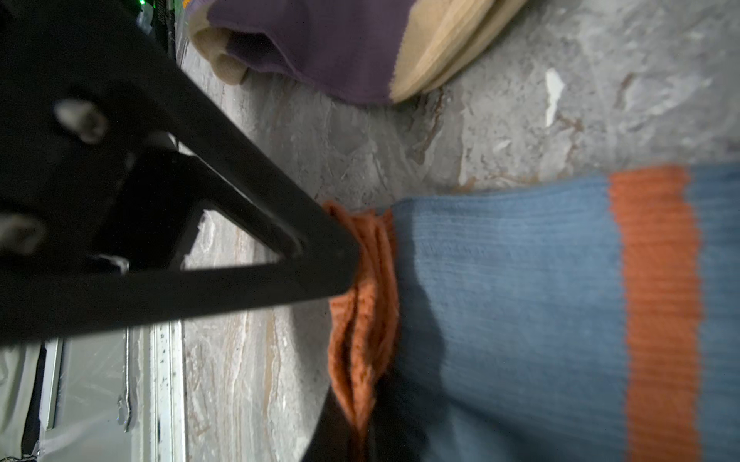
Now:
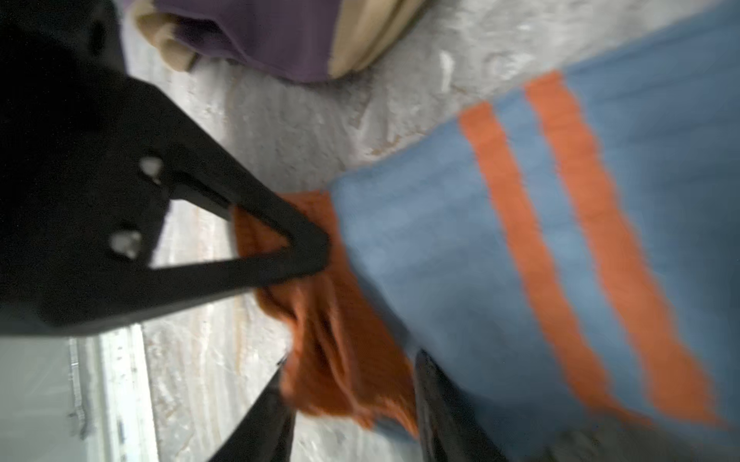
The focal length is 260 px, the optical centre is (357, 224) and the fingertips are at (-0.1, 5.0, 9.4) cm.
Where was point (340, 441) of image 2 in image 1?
out of view
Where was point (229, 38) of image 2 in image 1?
[280, 52]
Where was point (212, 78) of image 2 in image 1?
[263, 93]
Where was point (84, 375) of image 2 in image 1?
[134, 370]
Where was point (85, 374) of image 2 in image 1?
[135, 369]
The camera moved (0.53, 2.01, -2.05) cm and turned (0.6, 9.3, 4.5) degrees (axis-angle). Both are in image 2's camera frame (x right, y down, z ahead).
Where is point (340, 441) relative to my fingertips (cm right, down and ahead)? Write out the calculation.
In image 1: out of view, so can't triangulate
Depth: about 11.4 cm
Right of the camera: about -0.7 cm
Down from the camera: about 9.0 cm
Offset = (right, down, depth) - fingertips = (-0.7, 9.0, 11.4) - (-0.1, 5.0, 9.4) = (-0.6, 4.0, 2.0) cm
Between the fingers? no
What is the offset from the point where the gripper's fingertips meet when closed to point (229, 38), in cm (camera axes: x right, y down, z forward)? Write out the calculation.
In image 1: (280, 52)
Lens distortion: small, but non-square pixels can throw off triangulation
Depth: about 13.6 cm
Right of the camera: about -6.7 cm
Down from the camera: about -9.2 cm
Offset = (right, down, depth) - fingertips = (-6.7, -9.2, 13.6) - (-0.1, 5.0, 9.4) = (-6.6, -14.2, 4.2) cm
Between the fingers? no
